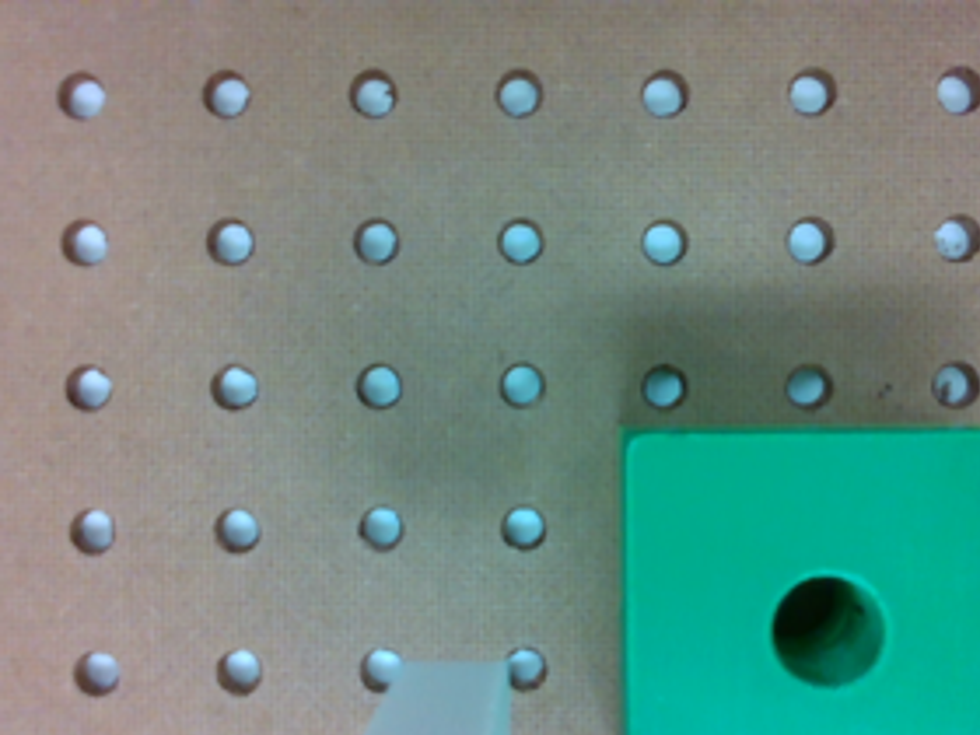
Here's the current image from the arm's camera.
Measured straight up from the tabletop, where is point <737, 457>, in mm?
31
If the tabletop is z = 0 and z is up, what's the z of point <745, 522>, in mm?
31
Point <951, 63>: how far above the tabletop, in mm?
0
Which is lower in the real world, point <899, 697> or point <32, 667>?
point <32, 667>
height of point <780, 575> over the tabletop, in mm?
31
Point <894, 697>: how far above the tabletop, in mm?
31
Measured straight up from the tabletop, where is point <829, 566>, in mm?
31
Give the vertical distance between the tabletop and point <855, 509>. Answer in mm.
31
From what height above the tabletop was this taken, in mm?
189
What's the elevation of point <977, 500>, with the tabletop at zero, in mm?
31
